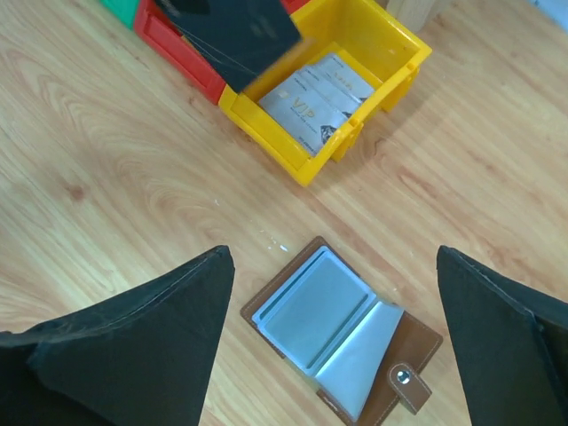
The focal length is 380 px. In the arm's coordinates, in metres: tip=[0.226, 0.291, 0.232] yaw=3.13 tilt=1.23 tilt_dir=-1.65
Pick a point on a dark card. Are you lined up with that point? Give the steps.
Dark card: pixel (240, 31)
Going straight down, the gripper lands at: (293, 309)
Gap right in the picture ≈ -0.044 m
Gap up in the picture ≈ 0.132 m
Picture right, in the arm's axes = (cos(yaw), sin(yaw)) = (cos(3.13), sin(3.13)) = (-1.000, 0.012)
Picture up, in the arm's axes = (-sin(yaw), cos(yaw)) = (-0.012, -1.000)
Move = gap right × picture right + gap up × picture up = -0.044 × (-1.000, 0.012) + 0.132 × (-0.012, -1.000) = (0.042, -0.133) m
Goal = tip + move = (0.226, 0.291) + (0.042, -0.133) = (0.268, 0.158) m
Length of the move = √(0.042² + (-0.133)²) = 0.139 m
Lined up (within 0.02 m)? 0.139 ≥ 0.02, so no
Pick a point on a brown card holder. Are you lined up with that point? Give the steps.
Brown card holder: pixel (399, 385)
Going straight down, the gripper lands at: (293, 309)
Gap right in the picture ≈ 0.081 m
Gap up in the picture ≈ -0.060 m
Picture right, in the arm's axes = (cos(yaw), sin(yaw)) = (cos(3.13), sin(3.13)) = (-1.000, 0.012)
Picture up, in the arm's axes = (-sin(yaw), cos(yaw)) = (-0.012, -1.000)
Move = gap right × picture right + gap up × picture up = 0.081 × (-1.000, 0.012) + (-0.060) × (-0.012, -1.000) = (-0.080, 0.061) m
Goal = tip + move = (0.226, 0.291) + (-0.080, 0.061) = (0.146, 0.352) m
Length of the move = √((-0.080)² + 0.061²) = 0.101 m
Lined up (within 0.02 m)? 0.101 ≥ 0.02, so no
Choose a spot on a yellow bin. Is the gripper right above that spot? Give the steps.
Yellow bin: pixel (347, 27)
Going straight down, the gripper lands at: (293, 309)
Gap right in the picture ≈ 0.047 m
Gap up in the picture ≈ 0.297 m
Picture right, in the arm's axes = (cos(yaw), sin(yaw)) = (cos(3.13), sin(3.13)) = (-1.000, 0.012)
Picture up, in the arm's axes = (-sin(yaw), cos(yaw)) = (-0.012, -1.000)
Move = gap right × picture right + gap up × picture up = 0.047 × (-1.000, 0.012) + 0.297 × (-0.012, -1.000) = (-0.051, -0.296) m
Goal = tip + move = (0.226, 0.291) + (-0.051, -0.296) = (0.175, -0.005) m
Length of the move = √((-0.051)² + (-0.296)²) = 0.300 m
Lined up (within 0.02 m)? 0.300 ≥ 0.02, so no
